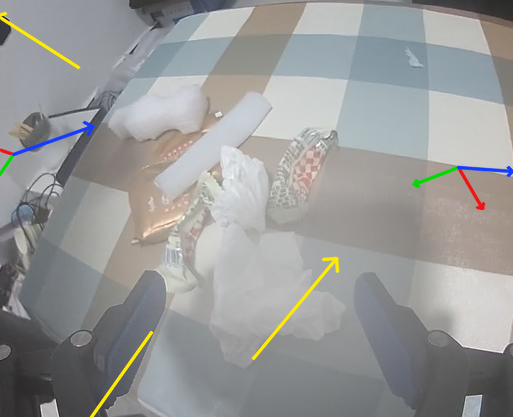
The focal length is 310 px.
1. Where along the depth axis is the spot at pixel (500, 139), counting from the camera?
0.149 m
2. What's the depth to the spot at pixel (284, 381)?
0.133 m
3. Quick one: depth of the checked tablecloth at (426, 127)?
0.171 m
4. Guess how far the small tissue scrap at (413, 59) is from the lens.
0.198 m
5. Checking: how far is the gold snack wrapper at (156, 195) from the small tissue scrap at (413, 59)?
0.221 m
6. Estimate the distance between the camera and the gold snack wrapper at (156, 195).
0.199 m
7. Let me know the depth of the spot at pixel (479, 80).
0.172 m
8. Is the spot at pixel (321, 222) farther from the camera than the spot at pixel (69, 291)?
No
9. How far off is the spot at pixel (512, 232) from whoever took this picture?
0.125 m
